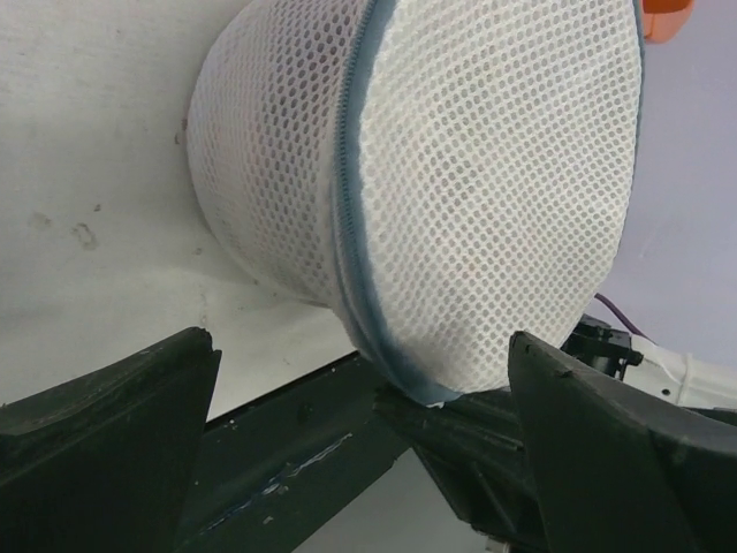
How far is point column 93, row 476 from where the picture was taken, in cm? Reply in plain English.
The depth of point column 93, row 476 is 8.6 cm.
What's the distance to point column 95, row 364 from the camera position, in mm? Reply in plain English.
From the viewpoint of this photo, point column 95, row 364 is 209 mm away.
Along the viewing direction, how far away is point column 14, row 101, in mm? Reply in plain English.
The distance between the lens and point column 14, row 101 is 164 mm.
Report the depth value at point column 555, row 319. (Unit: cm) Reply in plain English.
The z-distance from the camera to point column 555, row 319 is 18.8 cm.
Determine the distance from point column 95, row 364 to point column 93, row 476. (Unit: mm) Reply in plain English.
The straight-line distance between point column 95, row 364 and point column 93, row 476 is 140 mm.
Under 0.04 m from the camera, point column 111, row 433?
No
